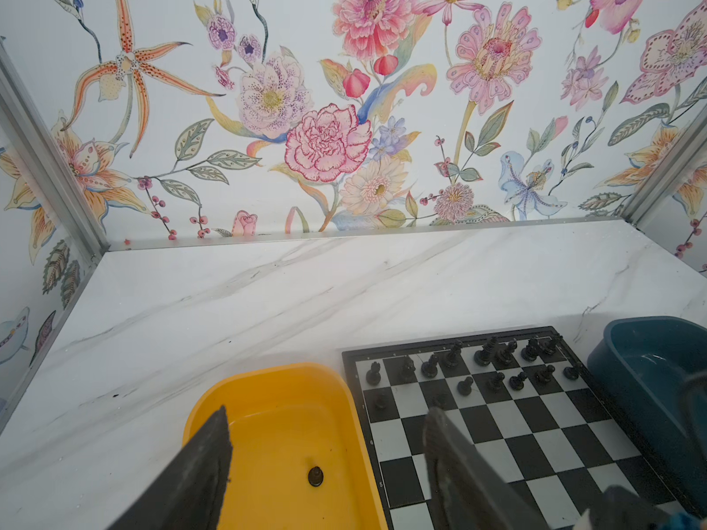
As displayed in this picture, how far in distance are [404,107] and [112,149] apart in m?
0.49

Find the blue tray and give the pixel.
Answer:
(651,361)

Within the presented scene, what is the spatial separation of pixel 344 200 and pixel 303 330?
282 mm

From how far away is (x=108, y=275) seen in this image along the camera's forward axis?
0.47 meters

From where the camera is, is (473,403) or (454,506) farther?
(473,403)

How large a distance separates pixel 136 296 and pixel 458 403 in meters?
0.48

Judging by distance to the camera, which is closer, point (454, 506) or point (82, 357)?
point (454, 506)

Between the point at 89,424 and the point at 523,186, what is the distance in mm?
845

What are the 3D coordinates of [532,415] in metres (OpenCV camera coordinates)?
(0.205, 0.163, 0.370)

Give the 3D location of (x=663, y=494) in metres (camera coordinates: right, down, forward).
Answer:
(0.305, 0.213, 0.331)

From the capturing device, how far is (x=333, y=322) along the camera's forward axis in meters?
0.45

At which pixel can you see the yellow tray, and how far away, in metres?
[275, 412], 0.347 metres

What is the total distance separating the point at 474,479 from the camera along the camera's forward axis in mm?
69

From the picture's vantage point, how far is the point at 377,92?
0.50 meters

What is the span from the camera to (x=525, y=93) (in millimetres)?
561

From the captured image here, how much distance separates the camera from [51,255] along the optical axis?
0.44 meters

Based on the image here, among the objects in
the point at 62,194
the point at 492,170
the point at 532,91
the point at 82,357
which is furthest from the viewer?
the point at 492,170

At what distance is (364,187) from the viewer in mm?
604

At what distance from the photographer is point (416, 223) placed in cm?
68.8
